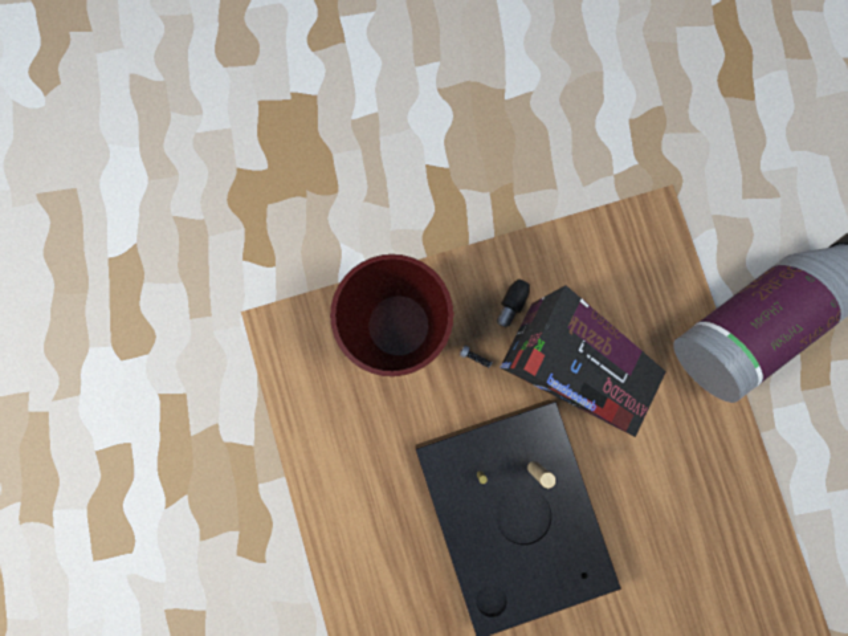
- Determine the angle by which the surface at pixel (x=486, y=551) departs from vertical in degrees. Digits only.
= 90
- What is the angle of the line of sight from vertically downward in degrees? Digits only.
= 5
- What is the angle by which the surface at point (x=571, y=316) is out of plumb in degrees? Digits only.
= 51
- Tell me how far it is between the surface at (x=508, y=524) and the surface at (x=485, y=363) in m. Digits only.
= 0.109
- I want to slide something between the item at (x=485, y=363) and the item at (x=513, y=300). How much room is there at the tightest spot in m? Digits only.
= 0.025
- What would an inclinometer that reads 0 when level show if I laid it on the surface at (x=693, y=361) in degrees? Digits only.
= 90
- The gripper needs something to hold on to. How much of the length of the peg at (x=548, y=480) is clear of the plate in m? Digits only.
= 0.038
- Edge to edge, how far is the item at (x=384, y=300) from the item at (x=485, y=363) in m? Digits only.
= 0.023
